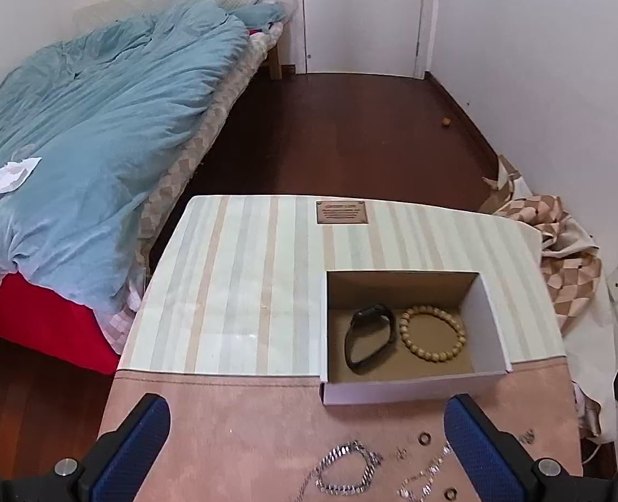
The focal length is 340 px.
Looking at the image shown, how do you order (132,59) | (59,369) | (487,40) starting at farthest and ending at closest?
(487,40) → (132,59) → (59,369)

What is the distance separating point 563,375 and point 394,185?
3.443 feet

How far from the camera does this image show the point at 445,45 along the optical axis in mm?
1755

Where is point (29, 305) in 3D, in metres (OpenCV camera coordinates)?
(-0.515, 0.078, 0.454)

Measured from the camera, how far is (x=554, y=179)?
0.92m

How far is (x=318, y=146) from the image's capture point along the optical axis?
148.0 cm

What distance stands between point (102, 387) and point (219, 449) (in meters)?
0.69

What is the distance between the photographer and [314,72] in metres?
2.22

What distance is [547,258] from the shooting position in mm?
741

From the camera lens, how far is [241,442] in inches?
11.29

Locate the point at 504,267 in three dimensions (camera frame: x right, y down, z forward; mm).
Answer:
(285, 16, 429)

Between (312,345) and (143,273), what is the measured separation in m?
0.31

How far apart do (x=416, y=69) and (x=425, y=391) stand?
2.47 meters

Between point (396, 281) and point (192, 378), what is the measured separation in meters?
0.25

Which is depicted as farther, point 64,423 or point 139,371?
point 64,423

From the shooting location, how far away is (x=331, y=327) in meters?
0.37

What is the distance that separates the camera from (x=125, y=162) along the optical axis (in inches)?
17.35

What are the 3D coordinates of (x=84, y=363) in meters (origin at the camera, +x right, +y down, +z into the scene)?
(-0.486, 0.224, 0.574)

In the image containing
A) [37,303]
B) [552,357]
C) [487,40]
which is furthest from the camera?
[487,40]

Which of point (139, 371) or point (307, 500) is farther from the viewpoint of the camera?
point (139, 371)

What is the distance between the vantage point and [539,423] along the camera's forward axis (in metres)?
0.28

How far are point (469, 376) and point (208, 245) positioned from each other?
37.3 centimetres

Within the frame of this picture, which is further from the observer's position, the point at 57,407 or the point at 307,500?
the point at 57,407
